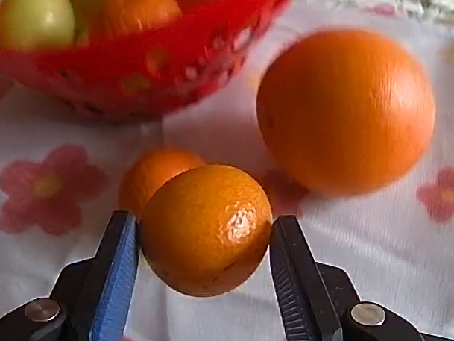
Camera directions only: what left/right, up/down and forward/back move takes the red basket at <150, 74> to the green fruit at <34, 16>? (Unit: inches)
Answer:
2.7 left, 1.4 up, 1.3 forward
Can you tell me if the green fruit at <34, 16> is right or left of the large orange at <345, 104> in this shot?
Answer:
left
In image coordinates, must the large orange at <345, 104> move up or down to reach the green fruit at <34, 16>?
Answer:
up
